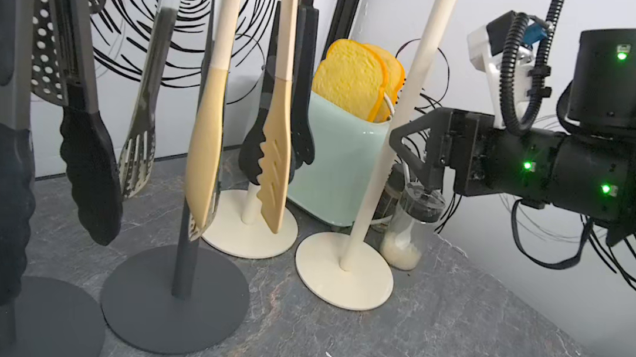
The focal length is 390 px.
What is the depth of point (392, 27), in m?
0.743
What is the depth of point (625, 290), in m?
0.601
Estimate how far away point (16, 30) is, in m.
0.166
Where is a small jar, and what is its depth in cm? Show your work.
Position in the image: (420, 208)
Edge pixels: (392, 218), (431, 236)
Apparent size = √((431 − 392)² + (236 − 218)²) = 43 px
Real size ≈ 6.2 cm
Depth = focal length × real size / apparent size = 390 × 6.2 / 43 = 56.2 cm
